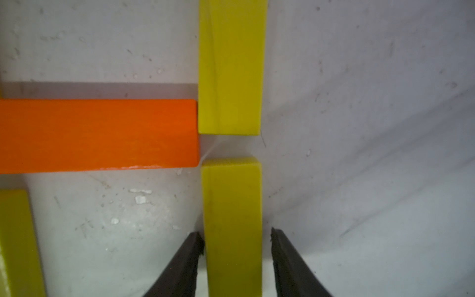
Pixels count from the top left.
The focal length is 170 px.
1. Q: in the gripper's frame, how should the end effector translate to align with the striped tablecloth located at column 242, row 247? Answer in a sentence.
I can't see the striped tablecloth here.
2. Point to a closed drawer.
I can't answer that: there isn't a closed drawer in the photo.
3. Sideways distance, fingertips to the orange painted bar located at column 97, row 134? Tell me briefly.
0.058 metres to the left.
